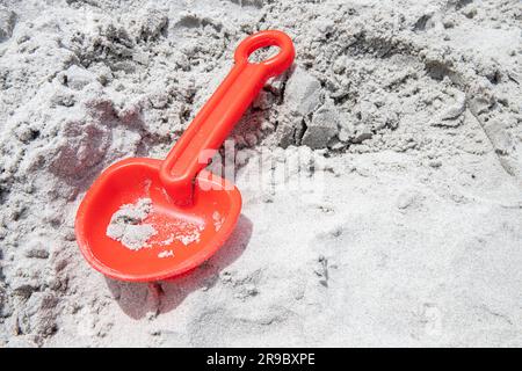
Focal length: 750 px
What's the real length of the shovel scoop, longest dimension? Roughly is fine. 22 cm
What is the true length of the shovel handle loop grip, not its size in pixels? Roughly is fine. 15 cm
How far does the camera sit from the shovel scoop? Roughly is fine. 55 cm
